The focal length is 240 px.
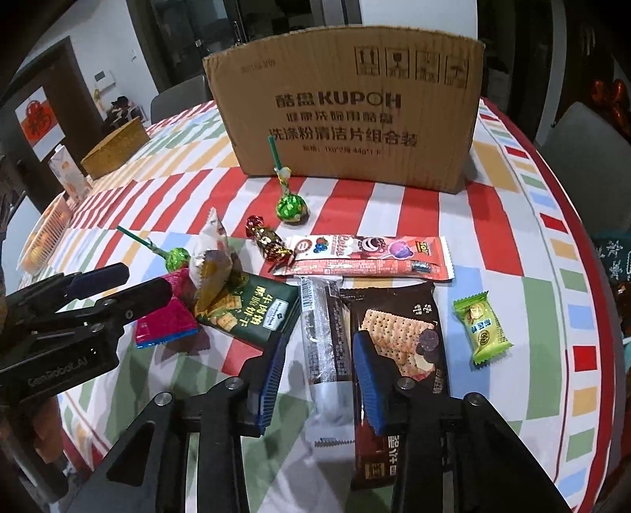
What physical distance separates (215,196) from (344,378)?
23.3 cm

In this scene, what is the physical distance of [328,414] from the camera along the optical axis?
10.9 cm

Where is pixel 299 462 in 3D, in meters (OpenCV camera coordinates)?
(-0.011, 0.108, 0.107)

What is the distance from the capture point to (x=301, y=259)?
0.562 ft

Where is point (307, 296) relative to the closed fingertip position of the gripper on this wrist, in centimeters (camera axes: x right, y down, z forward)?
(-0.8, -2.2, 1.8)

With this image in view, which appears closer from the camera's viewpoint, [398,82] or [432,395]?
[432,395]

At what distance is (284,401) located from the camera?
5.08 inches

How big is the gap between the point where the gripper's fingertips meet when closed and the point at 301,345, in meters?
0.024

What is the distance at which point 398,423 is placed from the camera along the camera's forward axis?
0.063 metres

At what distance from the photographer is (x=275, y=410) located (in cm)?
12.6

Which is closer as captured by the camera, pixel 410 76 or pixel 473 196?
pixel 410 76

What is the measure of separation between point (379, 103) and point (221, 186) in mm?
198

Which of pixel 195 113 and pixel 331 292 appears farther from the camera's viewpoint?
pixel 195 113

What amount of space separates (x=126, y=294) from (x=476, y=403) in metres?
0.164

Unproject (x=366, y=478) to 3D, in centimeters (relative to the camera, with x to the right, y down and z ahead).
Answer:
(2.4, 10.4, 8.7)

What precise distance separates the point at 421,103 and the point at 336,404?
20.4 centimetres

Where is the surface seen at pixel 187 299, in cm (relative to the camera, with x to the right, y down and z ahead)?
(-9.5, 2.0, 15.7)

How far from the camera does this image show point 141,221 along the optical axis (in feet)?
0.852

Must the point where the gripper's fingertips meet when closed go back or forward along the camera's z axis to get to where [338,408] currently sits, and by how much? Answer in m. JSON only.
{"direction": "back", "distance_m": 0.019}

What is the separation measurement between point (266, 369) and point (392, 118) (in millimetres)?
187

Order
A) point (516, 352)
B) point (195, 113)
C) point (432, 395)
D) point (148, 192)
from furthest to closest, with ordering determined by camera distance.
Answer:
point (195, 113) > point (148, 192) > point (516, 352) > point (432, 395)

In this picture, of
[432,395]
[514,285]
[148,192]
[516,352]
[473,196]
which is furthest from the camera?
[148,192]

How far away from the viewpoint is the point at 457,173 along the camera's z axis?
0.178 m

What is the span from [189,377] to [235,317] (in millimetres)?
58

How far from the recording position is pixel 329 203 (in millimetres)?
212

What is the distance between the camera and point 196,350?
154 mm

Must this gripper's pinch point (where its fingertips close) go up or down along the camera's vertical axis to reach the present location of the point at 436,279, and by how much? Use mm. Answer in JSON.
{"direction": "up", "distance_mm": 31}
